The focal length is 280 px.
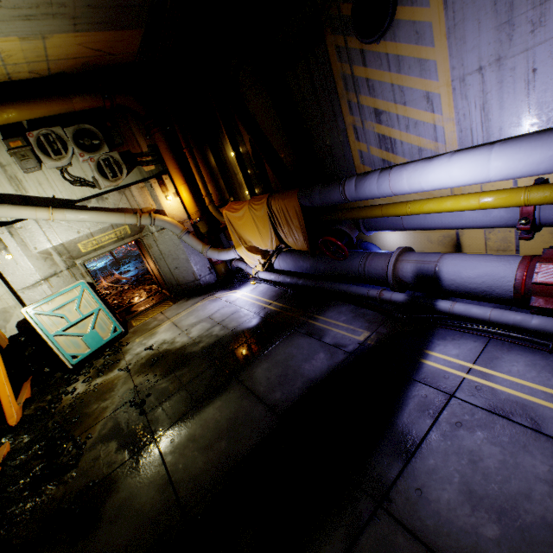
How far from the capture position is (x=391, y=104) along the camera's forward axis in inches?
198

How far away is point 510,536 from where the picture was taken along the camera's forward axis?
212 cm

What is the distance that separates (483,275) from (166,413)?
18.1 feet

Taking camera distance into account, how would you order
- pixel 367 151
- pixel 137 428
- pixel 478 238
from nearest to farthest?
pixel 137 428 → pixel 478 238 → pixel 367 151

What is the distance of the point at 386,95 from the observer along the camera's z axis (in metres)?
5.03

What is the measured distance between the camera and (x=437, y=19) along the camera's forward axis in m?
4.02

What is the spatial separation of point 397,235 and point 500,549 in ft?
17.2

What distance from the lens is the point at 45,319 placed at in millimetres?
7348

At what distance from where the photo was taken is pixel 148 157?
915 cm

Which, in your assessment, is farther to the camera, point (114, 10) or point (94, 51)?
point (94, 51)

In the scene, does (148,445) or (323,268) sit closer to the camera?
(148,445)

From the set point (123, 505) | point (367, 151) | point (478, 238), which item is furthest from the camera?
point (367, 151)

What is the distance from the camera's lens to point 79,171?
8.16m

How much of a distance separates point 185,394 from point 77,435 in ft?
6.94

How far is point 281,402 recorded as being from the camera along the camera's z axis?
4082 mm

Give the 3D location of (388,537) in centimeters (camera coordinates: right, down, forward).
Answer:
(95, 222, 234)

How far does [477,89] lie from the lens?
160 inches

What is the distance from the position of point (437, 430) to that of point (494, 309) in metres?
1.96

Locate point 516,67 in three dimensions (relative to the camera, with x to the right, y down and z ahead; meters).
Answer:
(3.18, -2.77, 3.67)

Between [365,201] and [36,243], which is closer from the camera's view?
[365,201]

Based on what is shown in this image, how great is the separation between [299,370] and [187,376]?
2.41 metres

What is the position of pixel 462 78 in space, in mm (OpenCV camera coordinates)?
(2778, -2958, 4125)

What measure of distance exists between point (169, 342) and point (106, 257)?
30213 mm
